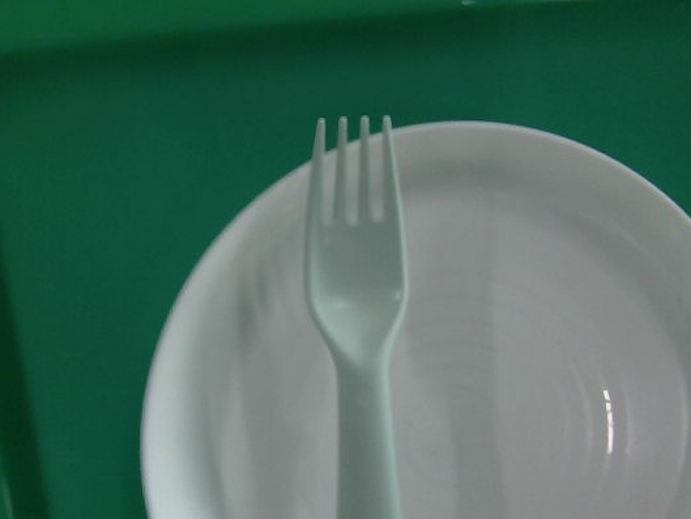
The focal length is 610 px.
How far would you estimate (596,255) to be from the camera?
195 millimetres

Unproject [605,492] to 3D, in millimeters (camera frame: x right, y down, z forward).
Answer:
(84, 76, 199)

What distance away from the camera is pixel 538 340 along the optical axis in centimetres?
19.5

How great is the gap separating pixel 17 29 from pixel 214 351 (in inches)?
4.28

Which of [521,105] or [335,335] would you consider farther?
[521,105]

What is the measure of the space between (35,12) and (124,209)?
6.0 cm

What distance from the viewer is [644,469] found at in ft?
0.657

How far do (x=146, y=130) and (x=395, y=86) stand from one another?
7.8 centimetres

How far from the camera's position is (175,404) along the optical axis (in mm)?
174

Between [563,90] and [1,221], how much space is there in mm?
181

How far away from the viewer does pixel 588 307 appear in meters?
0.197

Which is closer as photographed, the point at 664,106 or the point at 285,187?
the point at 285,187

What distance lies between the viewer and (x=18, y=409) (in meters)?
0.185

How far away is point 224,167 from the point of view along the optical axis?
188 mm

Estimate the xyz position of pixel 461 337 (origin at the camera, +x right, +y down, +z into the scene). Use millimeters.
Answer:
(37, 25, 193)

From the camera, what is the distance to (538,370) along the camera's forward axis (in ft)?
0.642

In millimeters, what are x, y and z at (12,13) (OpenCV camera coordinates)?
(-92, -68, 166)

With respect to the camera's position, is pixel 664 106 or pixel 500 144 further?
pixel 664 106

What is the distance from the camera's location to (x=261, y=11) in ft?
0.593

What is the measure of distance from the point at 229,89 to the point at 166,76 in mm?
19

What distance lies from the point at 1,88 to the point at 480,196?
0.148 meters
